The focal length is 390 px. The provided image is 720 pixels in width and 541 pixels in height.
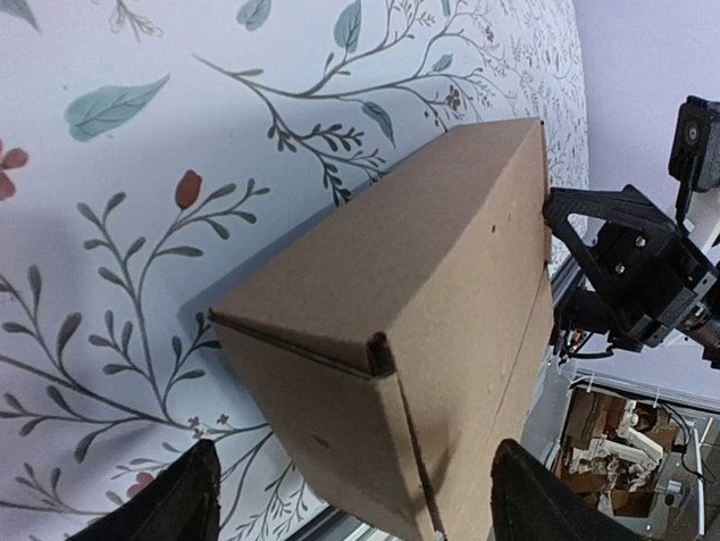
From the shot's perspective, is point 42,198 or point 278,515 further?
point 278,515

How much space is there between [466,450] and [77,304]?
12.0 centimetres

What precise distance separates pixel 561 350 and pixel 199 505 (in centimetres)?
58.2

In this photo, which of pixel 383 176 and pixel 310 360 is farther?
pixel 383 176

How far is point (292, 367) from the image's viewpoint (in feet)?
0.258

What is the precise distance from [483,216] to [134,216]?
95mm

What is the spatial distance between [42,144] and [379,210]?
0.096m

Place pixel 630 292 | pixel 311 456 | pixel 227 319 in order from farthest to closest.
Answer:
1. pixel 630 292
2. pixel 311 456
3. pixel 227 319

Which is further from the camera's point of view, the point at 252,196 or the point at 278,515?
the point at 278,515

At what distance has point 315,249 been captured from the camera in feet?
0.337

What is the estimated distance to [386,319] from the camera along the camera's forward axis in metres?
0.066

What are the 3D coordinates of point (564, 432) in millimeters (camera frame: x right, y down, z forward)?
(506, 401, 809)

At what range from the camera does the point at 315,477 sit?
0.414ft

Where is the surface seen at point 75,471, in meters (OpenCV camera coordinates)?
(-0.082, 0.059, 0.081)

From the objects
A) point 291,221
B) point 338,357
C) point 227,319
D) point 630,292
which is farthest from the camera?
point 630,292

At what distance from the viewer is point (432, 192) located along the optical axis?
0.119 meters

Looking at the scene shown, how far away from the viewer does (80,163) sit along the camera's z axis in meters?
0.077

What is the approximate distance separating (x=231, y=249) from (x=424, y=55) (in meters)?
0.142

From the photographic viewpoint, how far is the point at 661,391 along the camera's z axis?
61.6 centimetres

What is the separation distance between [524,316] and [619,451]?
1354mm

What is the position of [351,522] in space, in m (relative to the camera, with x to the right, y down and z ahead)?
(-0.004, 0.143, 0.189)

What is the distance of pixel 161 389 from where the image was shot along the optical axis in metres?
0.102

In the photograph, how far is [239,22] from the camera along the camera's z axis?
102mm
